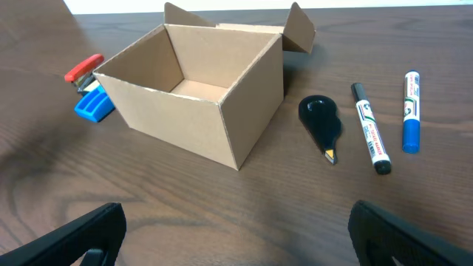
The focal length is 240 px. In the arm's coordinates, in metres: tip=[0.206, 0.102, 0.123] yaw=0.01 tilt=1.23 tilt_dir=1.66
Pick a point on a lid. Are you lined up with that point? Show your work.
Lid: at (298, 30)
Spot straight below the gripper: below the image
Gap right in the image: about 0.070 m
Gap up in the image: about 0.258 m
Image right, in the arm's axes = (cos(yaw), sin(yaw)) = (cos(0.01), sin(0.01)) = (1.000, 0.010)
Image up, in the arm's axes = (-sin(yaw), cos(yaw)) = (-0.010, 1.000)
Move = gap right * image right + gap up * image up = 0.070 * (1.000, 0.010) + 0.258 * (-0.010, 1.000) = (0.067, 0.259) m
Target = tip + move = (0.206, 0.102) + (0.067, 0.259) = (0.273, 0.361) m
Length of the move = sqrt(0.067^2 + 0.259^2) = 0.268 m
Lined up (within 0.02 m)? 0.268 >= 0.02, so no
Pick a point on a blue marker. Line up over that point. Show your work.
Blue marker: at (411, 134)
Spot straight below the gripper: below the image
Gap right in the image: about 0.166 m
Gap up in the image: about 0.137 m
Image right, in the arm's axes = (cos(yaw), sin(yaw)) = (cos(0.01), sin(0.01)) = (1.000, 0.010)
Image up, in the arm's axes = (-sin(yaw), cos(yaw)) = (-0.010, 1.000)
Move = gap right * image right + gap up * image up = 0.166 * (1.000, 0.010) + 0.137 * (-0.010, 1.000) = (0.165, 0.139) m
Target = tip + move = (0.206, 0.102) + (0.165, 0.139) = (0.371, 0.241) m
Length of the move = sqrt(0.165^2 + 0.139^2) = 0.216 m
Already lined up (within 0.02 m)? 0.216 >= 0.02, so no
